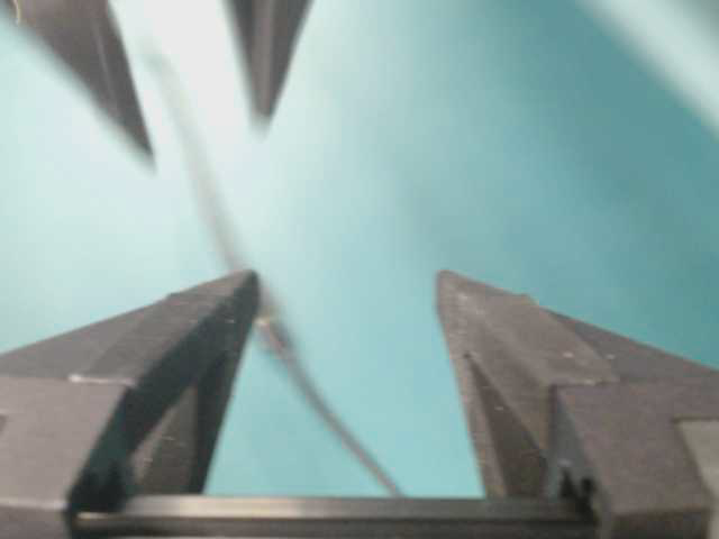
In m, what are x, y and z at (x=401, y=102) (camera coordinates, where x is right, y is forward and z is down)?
(0.033, 0.512, -0.124)

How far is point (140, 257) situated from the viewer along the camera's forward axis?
43.0 cm

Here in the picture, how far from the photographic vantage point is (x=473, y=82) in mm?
528

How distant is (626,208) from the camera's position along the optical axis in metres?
0.485

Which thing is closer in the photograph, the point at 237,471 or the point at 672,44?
the point at 237,471

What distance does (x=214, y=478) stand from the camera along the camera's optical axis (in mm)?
371

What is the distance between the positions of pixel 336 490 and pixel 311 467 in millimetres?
17

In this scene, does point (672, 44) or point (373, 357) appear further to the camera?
point (672, 44)

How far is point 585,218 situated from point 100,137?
0.319 meters

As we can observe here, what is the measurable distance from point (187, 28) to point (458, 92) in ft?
0.659

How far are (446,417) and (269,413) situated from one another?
96 mm

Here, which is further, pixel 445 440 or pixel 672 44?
pixel 672 44

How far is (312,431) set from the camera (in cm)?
38.9

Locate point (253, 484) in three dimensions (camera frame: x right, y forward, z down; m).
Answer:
(-0.051, 0.371, 0.104)

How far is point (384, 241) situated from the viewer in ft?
1.485

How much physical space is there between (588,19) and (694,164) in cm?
15.1

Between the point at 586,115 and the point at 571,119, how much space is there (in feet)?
0.044

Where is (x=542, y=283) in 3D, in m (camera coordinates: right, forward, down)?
(0.115, 0.449, 0.002)

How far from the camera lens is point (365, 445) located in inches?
15.24

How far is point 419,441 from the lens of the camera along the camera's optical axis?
0.391 metres

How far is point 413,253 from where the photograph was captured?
1.478 feet
